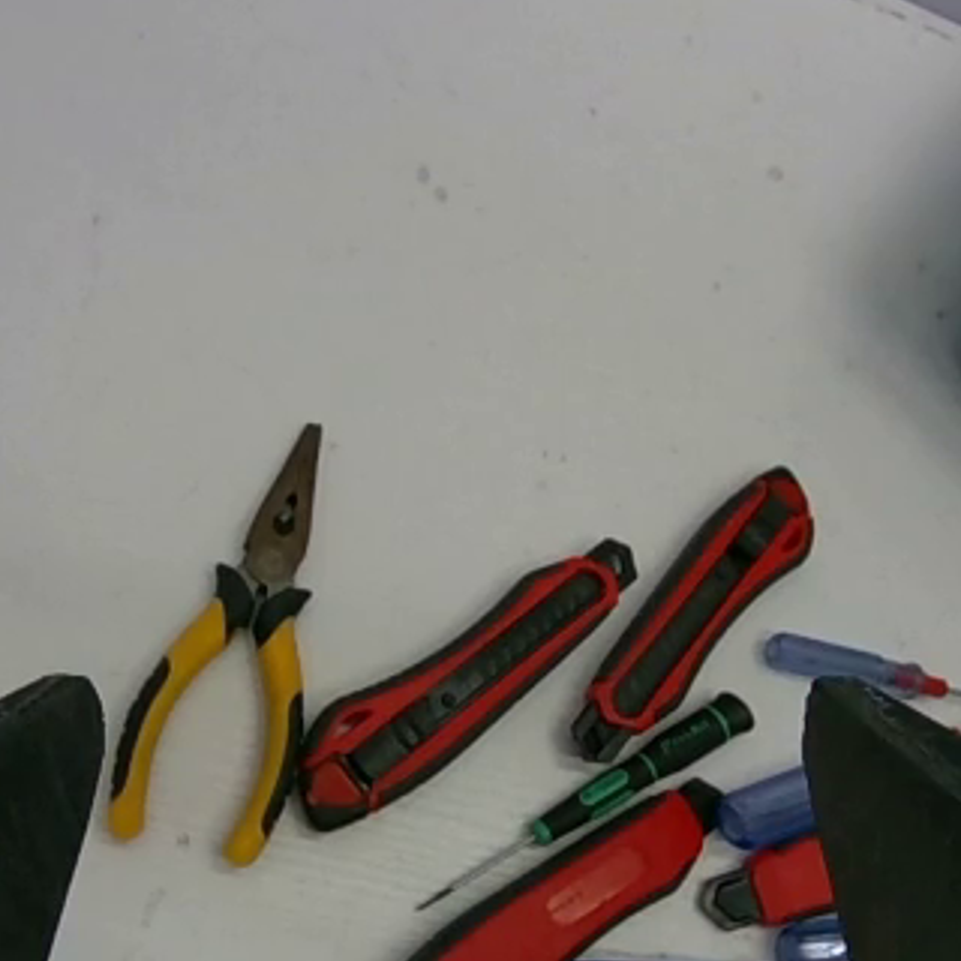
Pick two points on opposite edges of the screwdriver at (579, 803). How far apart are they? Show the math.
True size ≈ 12.8 cm
Endpoints: (453, 878), (746, 706)
Size in pixels = sqrt((746 - 453)^2 + (878 - 706)^2) = 340 px
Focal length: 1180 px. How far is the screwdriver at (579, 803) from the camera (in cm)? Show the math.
Distance from the camera = focal length * true size / size in pixels = 1180 * 12.8 / 340 = 44.4 cm
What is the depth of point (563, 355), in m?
0.491
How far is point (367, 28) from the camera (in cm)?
51.4
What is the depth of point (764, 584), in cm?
47.0
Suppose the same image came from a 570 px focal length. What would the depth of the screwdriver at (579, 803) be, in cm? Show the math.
Distance from the camera = focal length * true size / size in pixels = 570 * 12.8 / 340 = 21.5 cm
